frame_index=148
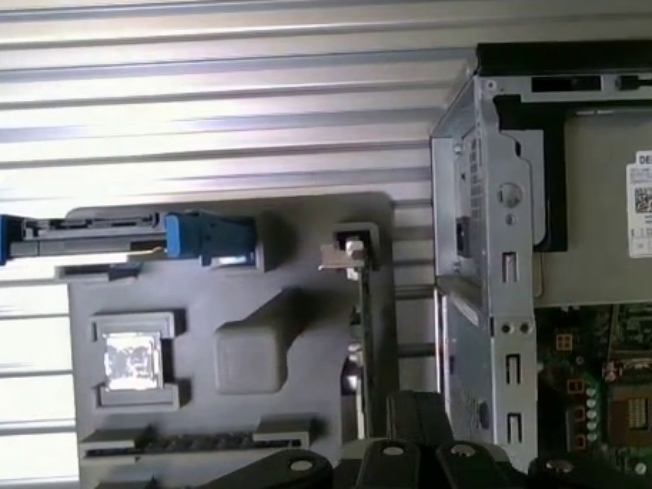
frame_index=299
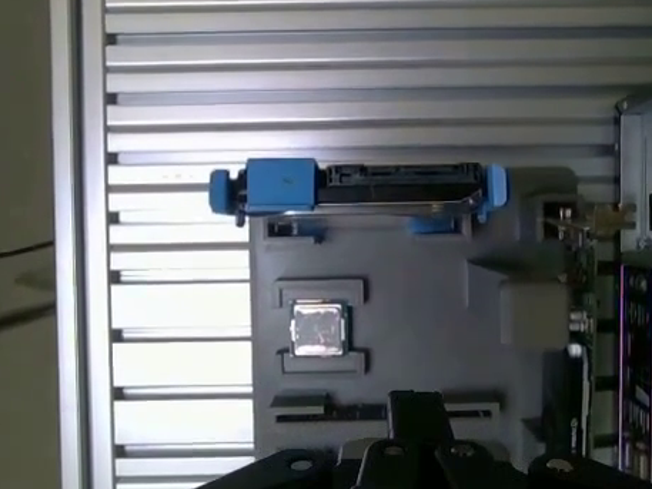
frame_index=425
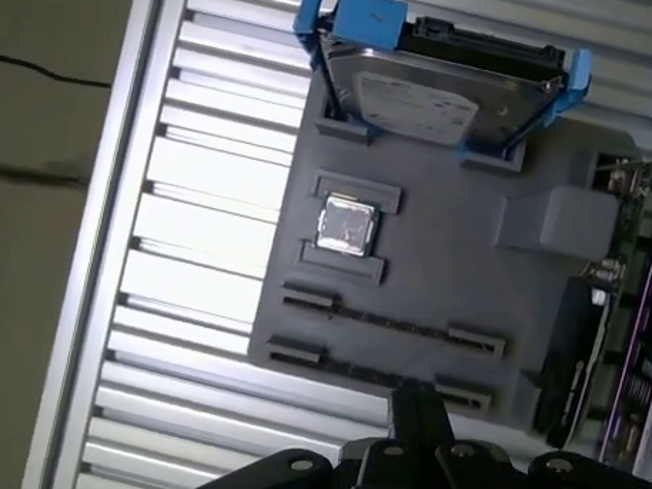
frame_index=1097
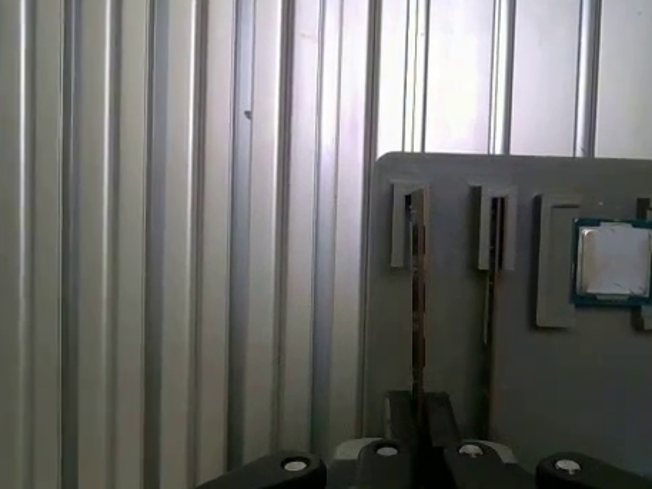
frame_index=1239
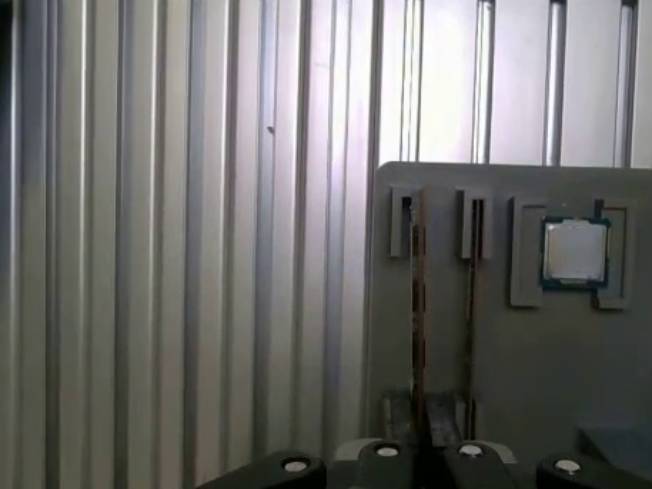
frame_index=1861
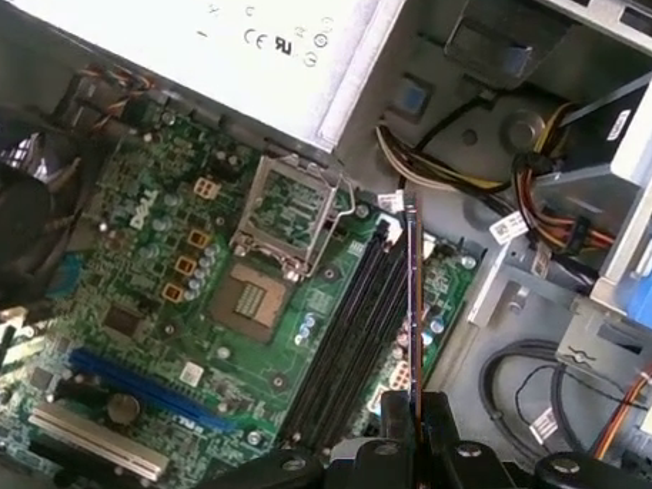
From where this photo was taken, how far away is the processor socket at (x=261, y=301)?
approx. 35.5 centimetres

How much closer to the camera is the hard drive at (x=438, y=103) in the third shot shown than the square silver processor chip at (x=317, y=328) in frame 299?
9.8 centimetres

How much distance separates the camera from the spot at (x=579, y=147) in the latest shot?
approx. 24.3 centimetres

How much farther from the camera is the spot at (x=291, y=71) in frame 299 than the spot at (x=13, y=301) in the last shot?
8.4 centimetres

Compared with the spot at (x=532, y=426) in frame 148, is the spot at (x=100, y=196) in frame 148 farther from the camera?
yes

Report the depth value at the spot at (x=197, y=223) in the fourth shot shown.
approx. 26.4 centimetres

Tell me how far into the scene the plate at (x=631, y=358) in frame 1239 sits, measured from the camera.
approx. 29.3 centimetres

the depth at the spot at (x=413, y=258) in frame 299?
approx. 36.5 centimetres

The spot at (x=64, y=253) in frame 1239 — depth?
approx. 32.7 centimetres

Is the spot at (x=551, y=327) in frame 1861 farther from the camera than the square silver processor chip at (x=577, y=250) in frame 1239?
yes

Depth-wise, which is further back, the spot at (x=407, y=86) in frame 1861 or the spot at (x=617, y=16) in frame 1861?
the spot at (x=407, y=86) in frame 1861

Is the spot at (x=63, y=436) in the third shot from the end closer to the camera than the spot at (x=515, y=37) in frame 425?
yes

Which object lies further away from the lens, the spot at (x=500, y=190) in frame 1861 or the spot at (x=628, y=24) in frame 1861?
the spot at (x=500, y=190) in frame 1861

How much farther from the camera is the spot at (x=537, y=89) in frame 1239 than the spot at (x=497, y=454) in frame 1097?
18.3 centimetres

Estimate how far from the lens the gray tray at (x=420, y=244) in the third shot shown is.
approx. 36.4 centimetres

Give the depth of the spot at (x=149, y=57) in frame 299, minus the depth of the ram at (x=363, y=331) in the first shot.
8.8 centimetres

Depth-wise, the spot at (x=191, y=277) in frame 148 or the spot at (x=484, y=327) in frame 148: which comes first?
the spot at (x=484, y=327) in frame 148

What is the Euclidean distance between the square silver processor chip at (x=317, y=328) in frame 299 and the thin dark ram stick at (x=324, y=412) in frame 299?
approx. 5.3 centimetres

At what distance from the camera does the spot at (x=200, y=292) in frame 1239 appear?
approx. 32.1 centimetres

